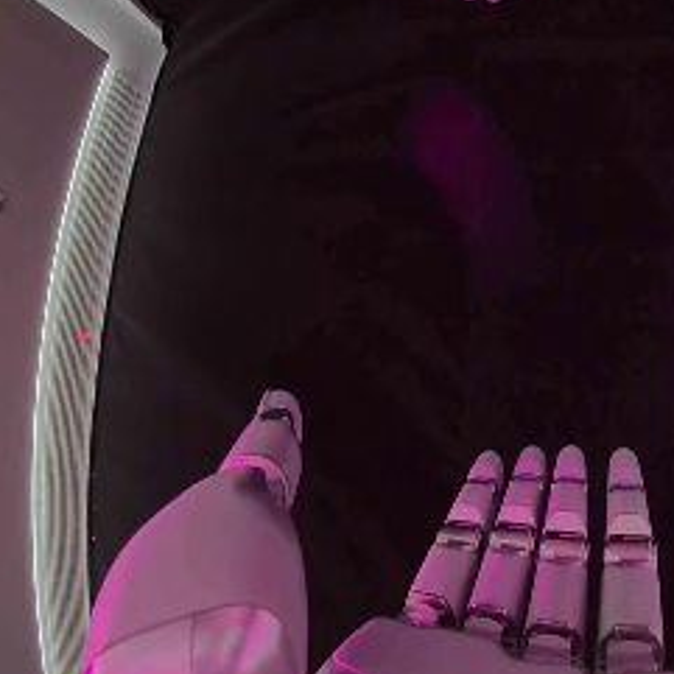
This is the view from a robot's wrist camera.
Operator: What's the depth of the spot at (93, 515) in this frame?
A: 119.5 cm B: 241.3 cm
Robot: A: 119.5 cm
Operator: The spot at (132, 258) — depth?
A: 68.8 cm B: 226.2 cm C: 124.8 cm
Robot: C: 124.8 cm
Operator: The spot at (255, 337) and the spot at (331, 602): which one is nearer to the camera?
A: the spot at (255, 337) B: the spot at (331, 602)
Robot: B: the spot at (331, 602)
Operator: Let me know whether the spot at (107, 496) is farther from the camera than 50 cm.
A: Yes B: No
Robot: A: Yes
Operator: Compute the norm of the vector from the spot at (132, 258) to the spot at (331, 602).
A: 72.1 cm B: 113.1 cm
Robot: B: 113.1 cm
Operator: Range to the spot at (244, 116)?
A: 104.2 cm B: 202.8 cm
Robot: A: 104.2 cm
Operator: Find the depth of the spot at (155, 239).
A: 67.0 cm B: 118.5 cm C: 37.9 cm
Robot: B: 118.5 cm
